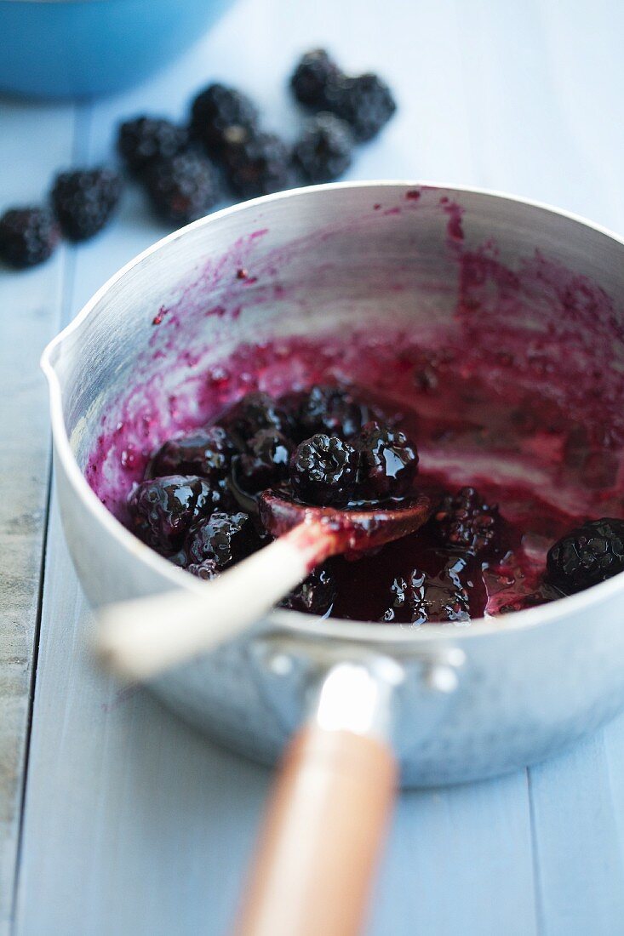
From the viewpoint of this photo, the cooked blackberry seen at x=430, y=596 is 400 mm away.
